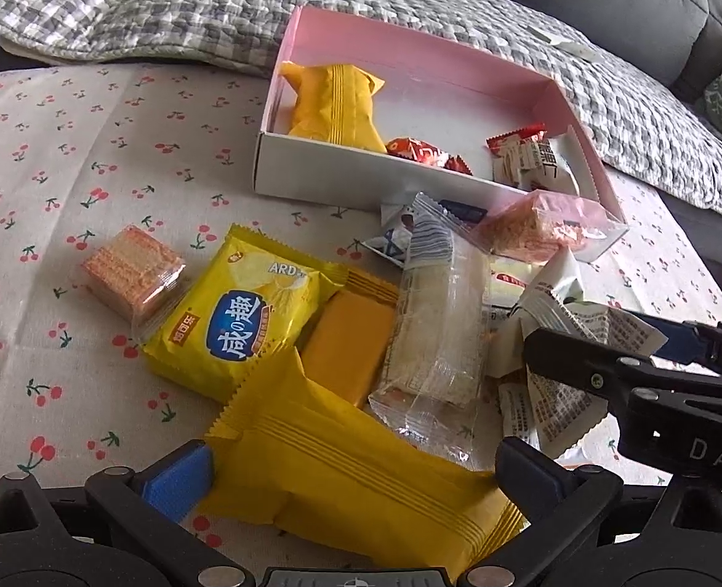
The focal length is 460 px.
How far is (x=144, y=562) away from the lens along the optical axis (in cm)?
5.8

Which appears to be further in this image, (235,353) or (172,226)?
(172,226)

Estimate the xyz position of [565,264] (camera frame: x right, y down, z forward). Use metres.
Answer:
(0.094, -0.015, 0.198)

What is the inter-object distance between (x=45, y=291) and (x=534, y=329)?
0.223m

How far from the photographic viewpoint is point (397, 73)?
383mm

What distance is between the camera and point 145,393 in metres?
0.175

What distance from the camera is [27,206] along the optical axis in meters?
0.219

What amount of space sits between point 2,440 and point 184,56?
33.1 cm

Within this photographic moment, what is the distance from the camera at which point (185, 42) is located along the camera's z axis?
0.337 m

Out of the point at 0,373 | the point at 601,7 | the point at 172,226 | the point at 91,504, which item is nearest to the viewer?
the point at 91,504

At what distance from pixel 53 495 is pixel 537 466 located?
0.115 metres

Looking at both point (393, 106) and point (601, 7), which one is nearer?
point (393, 106)

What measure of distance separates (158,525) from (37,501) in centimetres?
2.9

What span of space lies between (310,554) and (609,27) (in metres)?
1.099

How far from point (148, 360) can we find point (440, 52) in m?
0.355

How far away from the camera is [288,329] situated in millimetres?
189

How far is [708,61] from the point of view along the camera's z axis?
82.7 centimetres

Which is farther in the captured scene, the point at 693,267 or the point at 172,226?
the point at 693,267

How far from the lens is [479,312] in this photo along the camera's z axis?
0.206 metres

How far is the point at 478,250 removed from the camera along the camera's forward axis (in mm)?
229

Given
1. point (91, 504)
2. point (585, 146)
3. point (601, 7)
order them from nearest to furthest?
point (91, 504), point (585, 146), point (601, 7)

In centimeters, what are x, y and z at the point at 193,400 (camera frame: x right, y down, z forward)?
(-7.0, 4.4, 17.9)

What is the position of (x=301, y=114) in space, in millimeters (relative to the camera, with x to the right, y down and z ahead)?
(-36, -111, 267)
